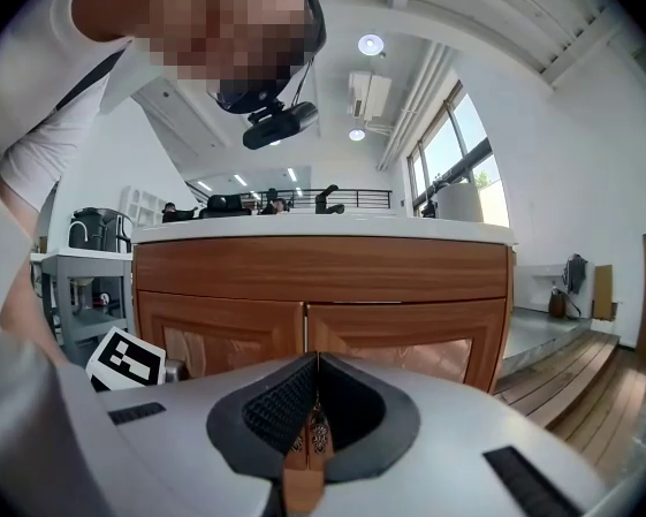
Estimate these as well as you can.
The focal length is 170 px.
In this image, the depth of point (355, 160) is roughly 6.845m.
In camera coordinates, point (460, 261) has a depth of 0.196m.
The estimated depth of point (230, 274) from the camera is 0.210m.
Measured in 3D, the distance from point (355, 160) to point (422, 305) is 7.981m.
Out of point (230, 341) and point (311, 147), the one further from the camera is point (311, 147).
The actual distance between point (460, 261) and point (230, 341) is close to 0.327m.
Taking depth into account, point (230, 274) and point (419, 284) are 0.240m apart.
